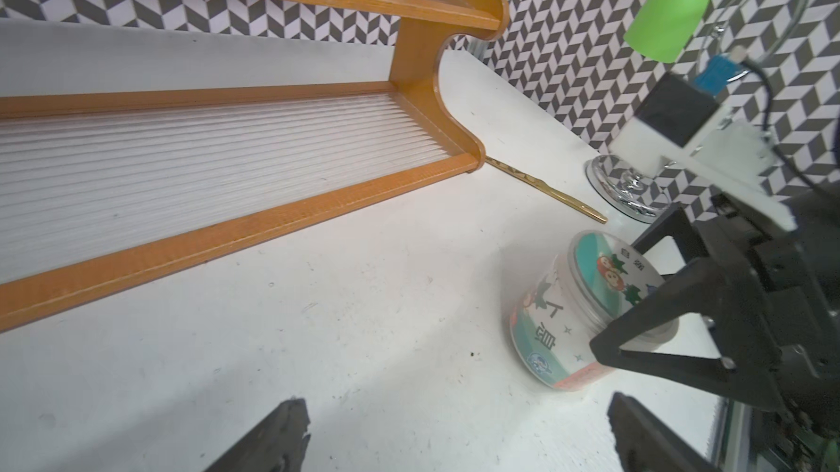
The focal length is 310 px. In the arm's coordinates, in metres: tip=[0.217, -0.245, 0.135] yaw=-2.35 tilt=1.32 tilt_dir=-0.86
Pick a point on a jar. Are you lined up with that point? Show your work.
Jar: pixel (563, 314)
Going straight down, the gripper lands: below the image
Error right in the image ~ 0.104 m
Error up in the image ~ 0.079 m
Image right, in the arm's axes = (cos(yaw), sin(yaw)) = (cos(-2.35), sin(-2.35)) = (-0.703, -0.711)
Image up, in the arm's axes = (-sin(yaw), cos(yaw)) = (0.711, -0.703)
Move = error right * image right + error up * image up = 0.104 * (-0.703, -0.711) + 0.079 * (0.711, -0.703) = (-0.017, -0.129) m
Goal = tip + move = (0.217, -0.245) + (-0.017, -0.129) = (0.200, -0.374) m
Distance to move = sqrt((-0.017)**2 + (-0.129)**2) = 0.130 m
Lined up (within 0.02 m)? 0.130 >= 0.02, so no
